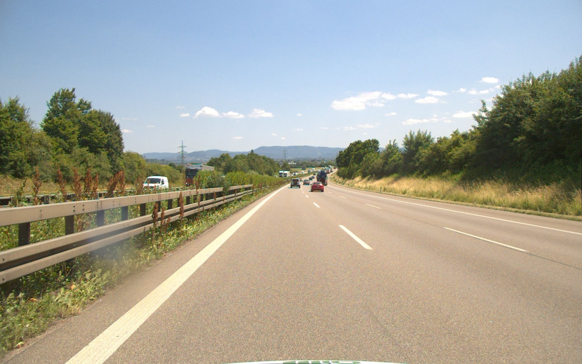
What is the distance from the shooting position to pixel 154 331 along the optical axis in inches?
198

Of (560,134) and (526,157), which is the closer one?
(560,134)

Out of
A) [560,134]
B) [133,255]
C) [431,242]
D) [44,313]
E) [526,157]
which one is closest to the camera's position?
[44,313]

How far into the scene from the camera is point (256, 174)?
49.0 metres

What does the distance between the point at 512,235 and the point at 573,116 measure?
78.4 ft

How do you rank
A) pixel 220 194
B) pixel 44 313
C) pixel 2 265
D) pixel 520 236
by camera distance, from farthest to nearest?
pixel 220 194, pixel 520 236, pixel 44 313, pixel 2 265

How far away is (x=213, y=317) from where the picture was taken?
5.61 meters

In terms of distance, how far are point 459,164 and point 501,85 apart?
13.6 meters

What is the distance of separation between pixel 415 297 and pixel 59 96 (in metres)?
66.4

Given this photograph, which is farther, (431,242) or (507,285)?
(431,242)

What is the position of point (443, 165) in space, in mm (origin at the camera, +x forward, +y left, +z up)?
(65555, -19862, 1790)

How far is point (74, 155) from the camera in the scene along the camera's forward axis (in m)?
61.8

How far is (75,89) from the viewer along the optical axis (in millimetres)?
63351

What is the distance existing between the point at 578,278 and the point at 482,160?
43488 mm

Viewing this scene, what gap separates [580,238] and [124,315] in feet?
44.1

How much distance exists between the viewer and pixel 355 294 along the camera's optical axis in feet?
22.3

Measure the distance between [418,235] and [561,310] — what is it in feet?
27.5

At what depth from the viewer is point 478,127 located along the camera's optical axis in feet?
161

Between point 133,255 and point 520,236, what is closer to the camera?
point 133,255

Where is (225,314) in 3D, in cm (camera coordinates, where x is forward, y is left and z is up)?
(567, 81, -149)

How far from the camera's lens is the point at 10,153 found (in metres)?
49.0

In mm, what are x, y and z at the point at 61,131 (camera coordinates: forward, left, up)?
(60871, 29091, 5583)

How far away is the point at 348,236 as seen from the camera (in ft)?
45.9
